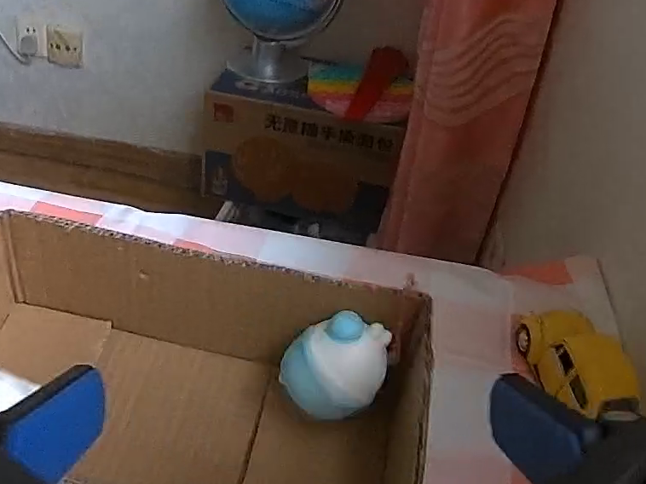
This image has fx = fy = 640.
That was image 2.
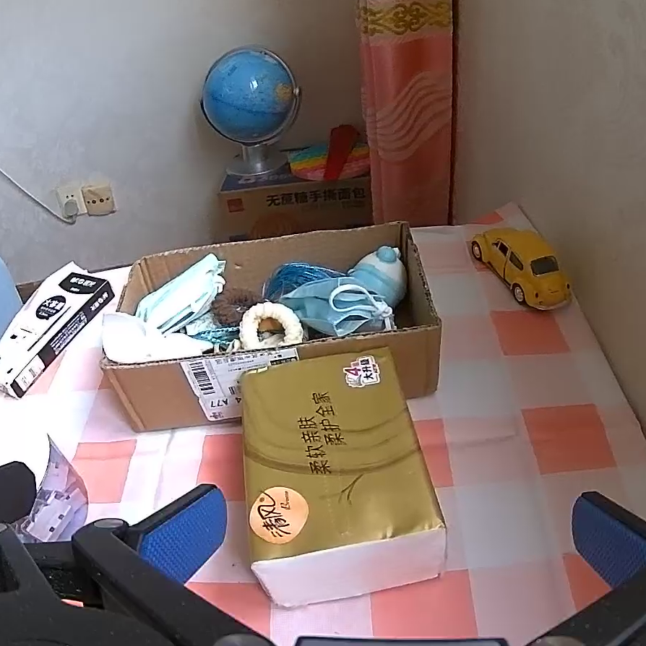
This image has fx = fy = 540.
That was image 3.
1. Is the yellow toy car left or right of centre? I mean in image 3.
Right
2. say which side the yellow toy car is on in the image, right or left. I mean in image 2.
Right
